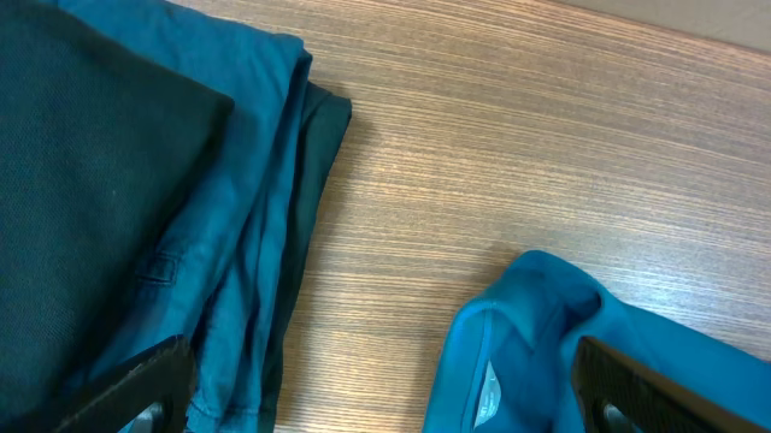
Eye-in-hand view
Aligning with the small label located at (490, 386). Lateral correction? Vertical correction in cm? right 7 centimetres / down 15 centimetres
Is the blue fabric located at (518, 330) right of the gripper or left of it? right
If we only count the gripper's forward direction, how far is the small label located at (490, 386) from the fingertips in cm? roughly 11 centimetres
